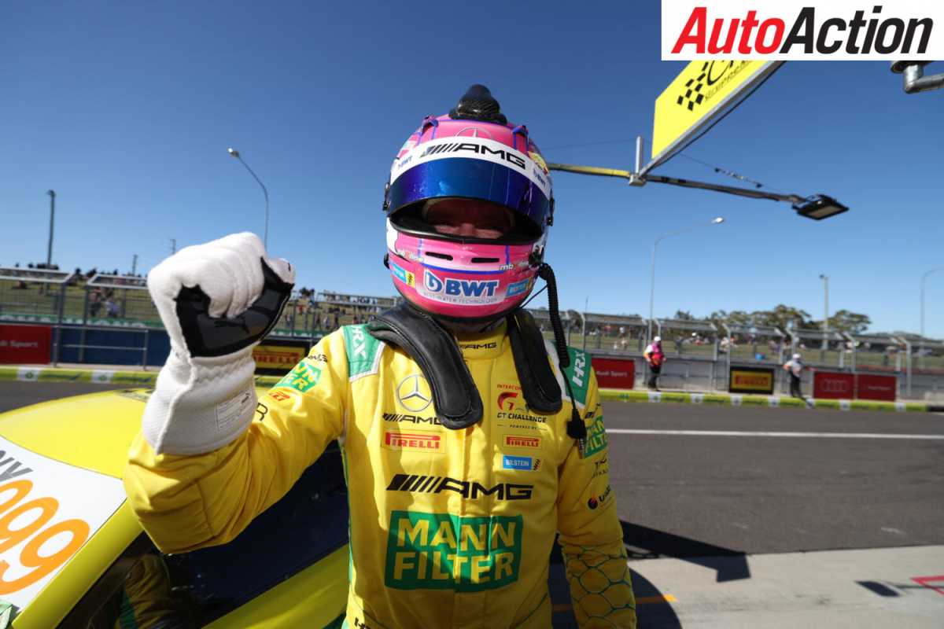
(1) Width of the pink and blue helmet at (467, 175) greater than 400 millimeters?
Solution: no
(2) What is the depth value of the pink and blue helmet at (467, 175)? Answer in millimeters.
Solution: 843
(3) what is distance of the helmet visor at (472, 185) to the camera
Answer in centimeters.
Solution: 84.1
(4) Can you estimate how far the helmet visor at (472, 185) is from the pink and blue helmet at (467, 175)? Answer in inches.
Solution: 0.8
